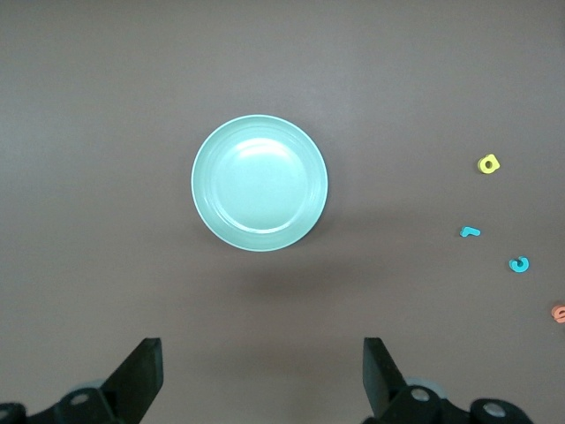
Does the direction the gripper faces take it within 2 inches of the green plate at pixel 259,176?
no
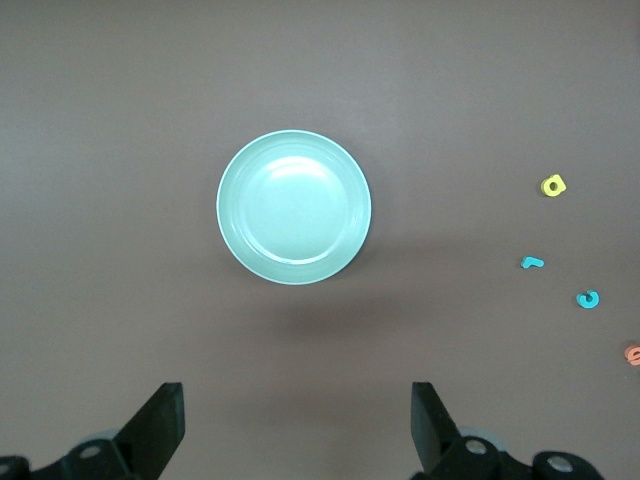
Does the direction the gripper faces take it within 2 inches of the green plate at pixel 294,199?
no
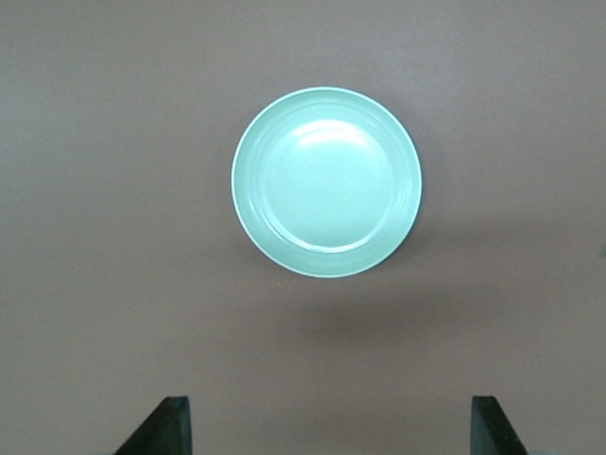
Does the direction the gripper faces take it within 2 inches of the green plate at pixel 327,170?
no
